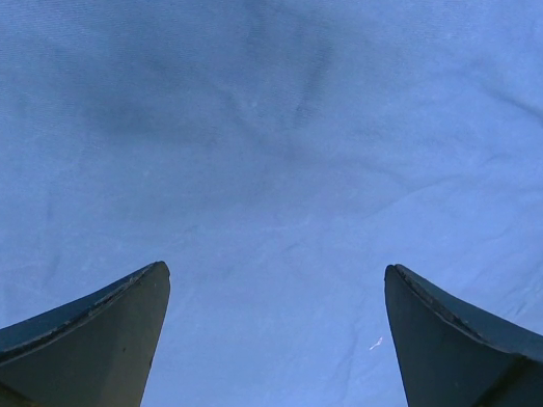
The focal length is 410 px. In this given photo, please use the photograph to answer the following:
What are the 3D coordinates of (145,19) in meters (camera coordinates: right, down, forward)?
(-0.049, -0.072, 0.165)

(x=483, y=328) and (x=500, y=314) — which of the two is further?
(x=500, y=314)

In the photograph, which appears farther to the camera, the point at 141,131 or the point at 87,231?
the point at 87,231

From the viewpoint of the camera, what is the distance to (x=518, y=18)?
19.6 centimetres

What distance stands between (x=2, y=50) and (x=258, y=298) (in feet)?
0.636

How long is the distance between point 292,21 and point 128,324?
0.136m

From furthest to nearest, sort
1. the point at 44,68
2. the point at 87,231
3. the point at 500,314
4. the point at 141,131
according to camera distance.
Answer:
the point at 500,314 > the point at 87,231 > the point at 141,131 > the point at 44,68

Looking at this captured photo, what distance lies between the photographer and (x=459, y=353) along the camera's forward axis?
0.265ft

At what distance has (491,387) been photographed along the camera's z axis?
0.219 feet

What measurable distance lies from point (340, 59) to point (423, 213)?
0.407 ft

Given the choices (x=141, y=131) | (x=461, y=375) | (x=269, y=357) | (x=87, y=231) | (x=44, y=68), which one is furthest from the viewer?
(x=269, y=357)

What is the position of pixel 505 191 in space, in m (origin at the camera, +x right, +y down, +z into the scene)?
(0.159, -0.008, 0.269)

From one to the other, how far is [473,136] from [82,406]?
0.761ft

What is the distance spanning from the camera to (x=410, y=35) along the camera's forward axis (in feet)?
0.625

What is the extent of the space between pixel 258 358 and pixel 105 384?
240 millimetres

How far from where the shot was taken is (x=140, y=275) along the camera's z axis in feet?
0.416

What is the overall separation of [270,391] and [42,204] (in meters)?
0.256

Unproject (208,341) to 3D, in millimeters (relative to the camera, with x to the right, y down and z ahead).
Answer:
(-46, 100, 295)

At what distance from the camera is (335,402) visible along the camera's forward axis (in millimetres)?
402

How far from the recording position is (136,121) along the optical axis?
188 millimetres

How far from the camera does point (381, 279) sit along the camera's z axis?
0.977ft

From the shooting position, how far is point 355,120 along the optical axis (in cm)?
21.1

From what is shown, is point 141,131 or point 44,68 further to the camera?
point 141,131
